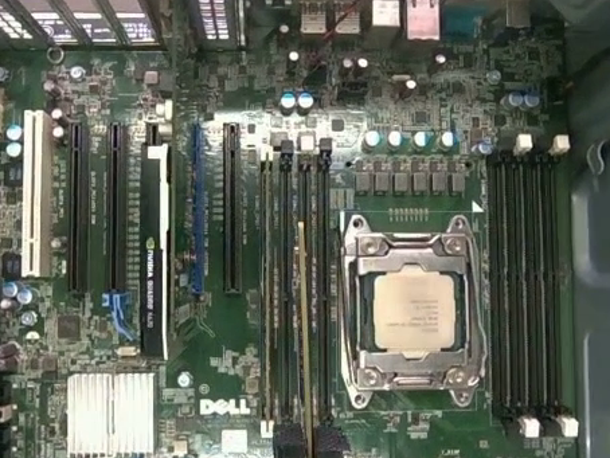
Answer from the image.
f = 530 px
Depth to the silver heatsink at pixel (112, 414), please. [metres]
0.263 metres
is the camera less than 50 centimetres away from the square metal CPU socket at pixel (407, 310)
yes
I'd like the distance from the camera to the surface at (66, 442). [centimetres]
26.9 centimetres
